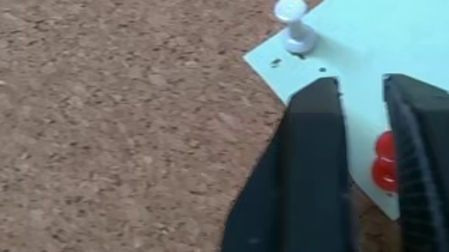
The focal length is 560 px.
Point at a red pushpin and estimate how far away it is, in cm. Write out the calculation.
Location: (380, 164)
Opposite edges: (381, 134), (385, 190)
Size in the image = √((385 − 381)² + (190 − 134)²) = 56 px
Actual size ≈ 1.1 cm
Depth = focal length × actual size / size in the image = 560 × 1.1 / 56 = 11.0 cm
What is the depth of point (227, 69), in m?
0.127
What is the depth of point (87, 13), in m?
0.139
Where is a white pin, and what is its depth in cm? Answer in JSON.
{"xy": [300, 38], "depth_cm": 12.5}
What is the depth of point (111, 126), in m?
0.121
